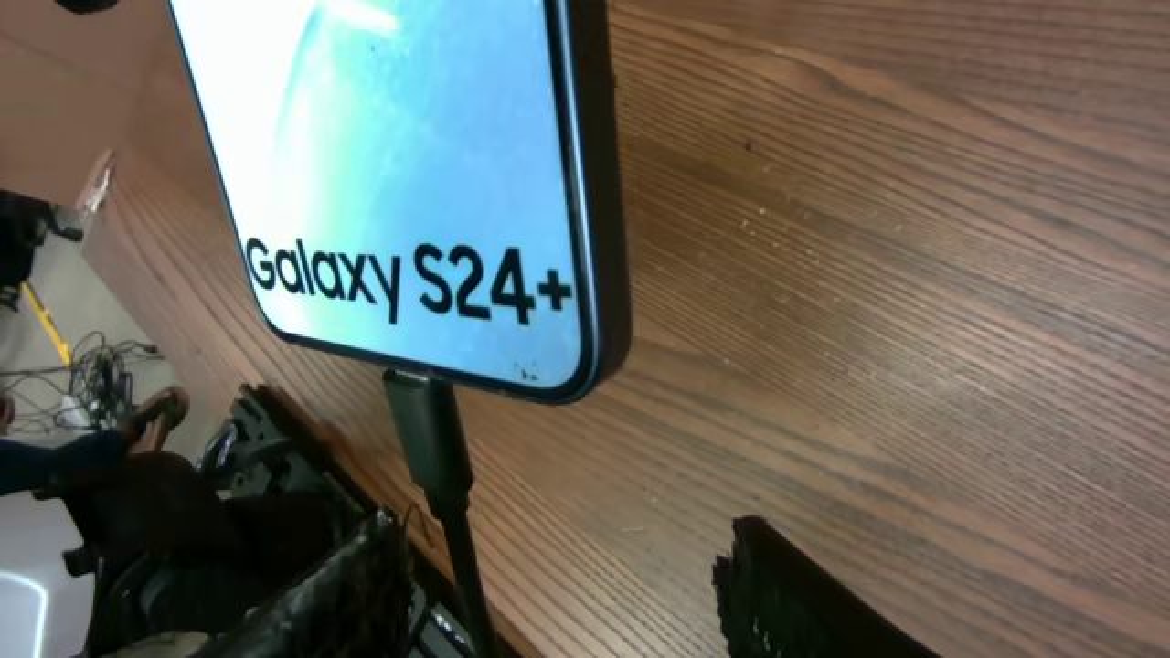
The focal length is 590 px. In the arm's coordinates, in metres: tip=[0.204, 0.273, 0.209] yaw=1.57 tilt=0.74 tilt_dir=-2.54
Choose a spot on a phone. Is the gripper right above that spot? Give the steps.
Phone: pixel (412, 136)
Spot straight below the gripper: (789, 462)
Offset right in the image ≈ 0.000 m
Offset up in the image ≈ 0.051 m
Image right, in the arm's axes = (cos(yaw), sin(yaw)) = (cos(1.57), sin(1.57)) = (0.001, 1.000)
Image up, in the arm's axes = (-sin(yaw), cos(yaw)) = (-1.000, 0.001)
Move = offset right * image right + offset up * image up = 0.000 * (0.001, 1.000) + 0.051 * (-1.000, 0.001) = (-0.051, 0.000) m
New position = tip + move = (0.204, 0.273) + (-0.051, 0.000) = (0.153, 0.273) m
Length of the move = sqrt((-0.051)^2 + 0.000^2) = 0.051 m
Lined up (within 0.02 m)? 0.051 >= 0.02, so no
